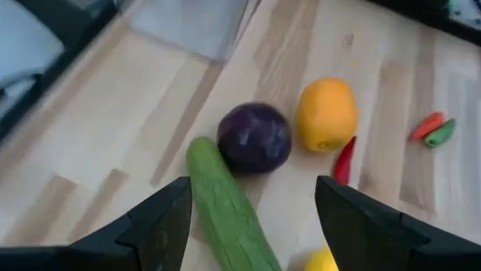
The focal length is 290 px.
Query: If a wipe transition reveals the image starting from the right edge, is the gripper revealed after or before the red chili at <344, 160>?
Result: After
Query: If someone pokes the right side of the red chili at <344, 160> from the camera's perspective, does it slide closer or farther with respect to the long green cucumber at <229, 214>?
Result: Closer
